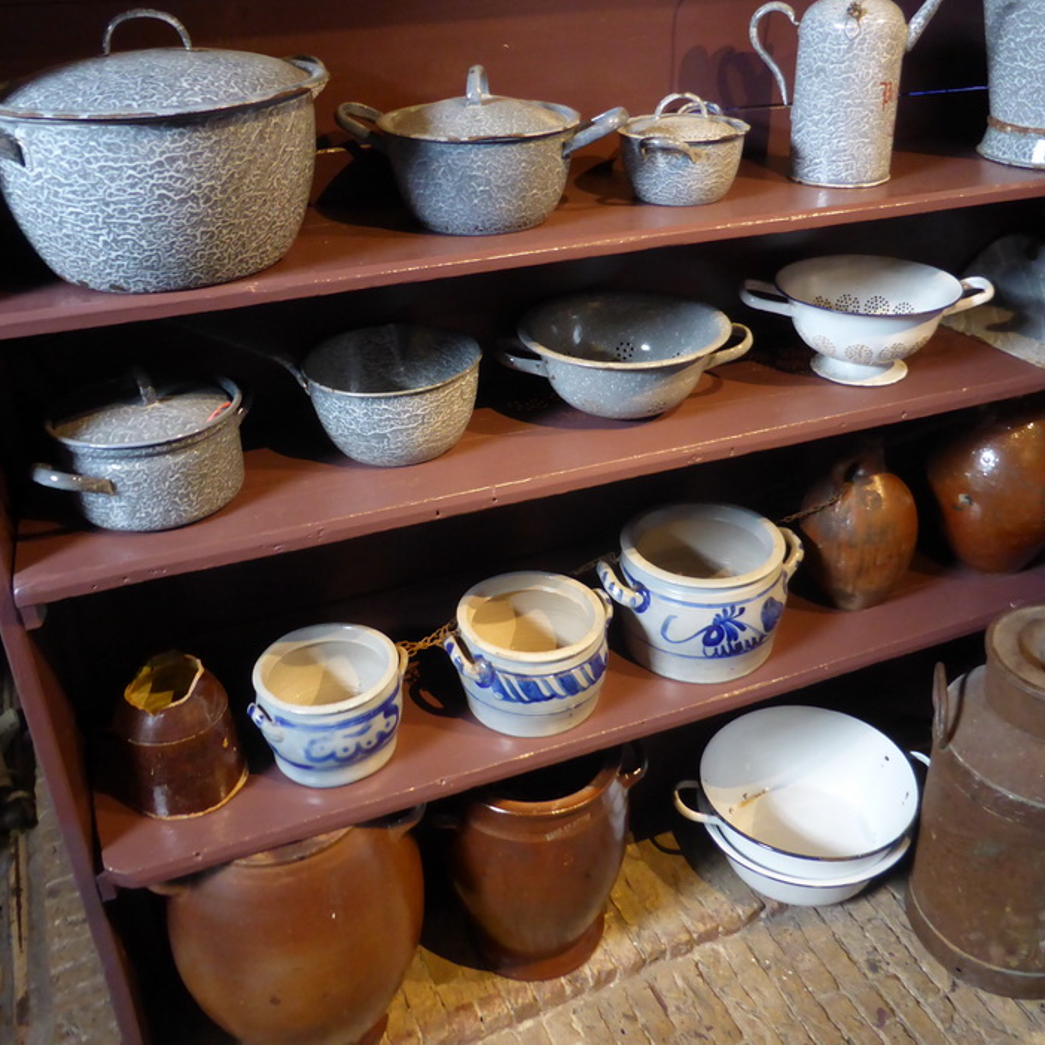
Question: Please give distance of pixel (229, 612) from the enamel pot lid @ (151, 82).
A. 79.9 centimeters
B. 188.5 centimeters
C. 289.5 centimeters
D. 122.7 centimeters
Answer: A.

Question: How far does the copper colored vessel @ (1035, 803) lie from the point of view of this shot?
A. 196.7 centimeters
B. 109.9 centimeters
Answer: A.

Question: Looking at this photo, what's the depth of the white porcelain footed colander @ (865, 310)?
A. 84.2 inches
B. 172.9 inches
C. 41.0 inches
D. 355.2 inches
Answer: A.

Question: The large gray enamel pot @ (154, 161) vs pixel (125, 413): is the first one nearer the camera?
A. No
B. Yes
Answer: B.

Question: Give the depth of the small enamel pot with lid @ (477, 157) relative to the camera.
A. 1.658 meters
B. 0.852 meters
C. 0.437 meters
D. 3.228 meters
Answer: A.

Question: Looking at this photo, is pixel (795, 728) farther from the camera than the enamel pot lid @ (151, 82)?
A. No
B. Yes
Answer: B.

